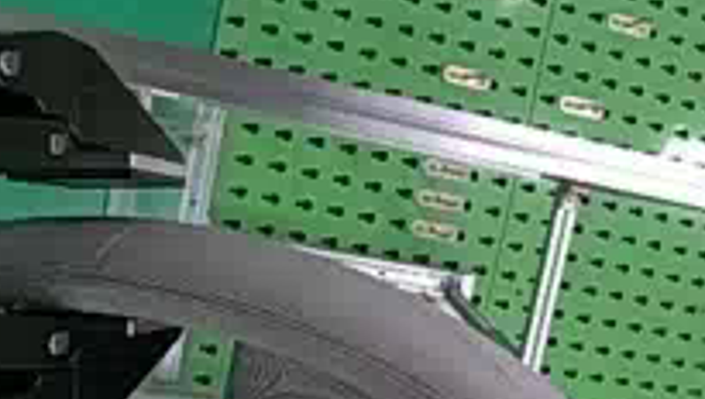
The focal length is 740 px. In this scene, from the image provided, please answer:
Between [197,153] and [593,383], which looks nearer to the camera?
[197,153]

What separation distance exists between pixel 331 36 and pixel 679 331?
78.4cm

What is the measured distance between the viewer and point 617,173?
0.358 m

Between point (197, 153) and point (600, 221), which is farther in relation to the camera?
point (600, 221)

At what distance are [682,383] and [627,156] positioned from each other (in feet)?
3.513

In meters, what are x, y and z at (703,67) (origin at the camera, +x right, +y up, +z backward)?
(0.604, 0.231, -1.212)

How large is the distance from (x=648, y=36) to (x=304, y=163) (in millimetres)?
609

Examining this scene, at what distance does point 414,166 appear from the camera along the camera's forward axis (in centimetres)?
119.5

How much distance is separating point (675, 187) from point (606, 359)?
968 mm

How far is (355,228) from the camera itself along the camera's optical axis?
119.7cm

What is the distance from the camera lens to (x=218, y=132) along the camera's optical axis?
115.3 centimetres

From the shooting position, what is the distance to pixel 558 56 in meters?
1.195

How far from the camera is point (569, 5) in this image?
3.904ft

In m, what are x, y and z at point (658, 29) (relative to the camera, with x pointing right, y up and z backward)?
(0.517, 0.290, -1.202)

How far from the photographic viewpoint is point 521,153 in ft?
1.160

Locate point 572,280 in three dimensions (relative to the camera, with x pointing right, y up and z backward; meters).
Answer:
(0.377, -0.138, -1.226)

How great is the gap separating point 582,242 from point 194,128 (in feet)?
2.111

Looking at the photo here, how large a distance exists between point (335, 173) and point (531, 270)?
362 millimetres

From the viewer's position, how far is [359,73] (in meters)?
1.181

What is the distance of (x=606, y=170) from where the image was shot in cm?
35.7

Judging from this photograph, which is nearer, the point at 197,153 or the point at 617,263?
the point at 197,153
